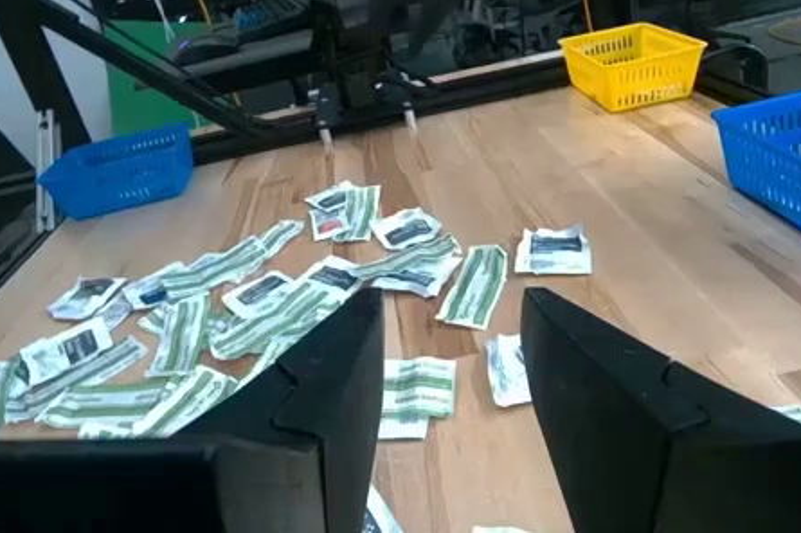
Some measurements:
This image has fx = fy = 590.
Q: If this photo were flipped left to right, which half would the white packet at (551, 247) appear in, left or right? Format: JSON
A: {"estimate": "left"}
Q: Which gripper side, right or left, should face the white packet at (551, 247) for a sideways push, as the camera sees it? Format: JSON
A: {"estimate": "right"}
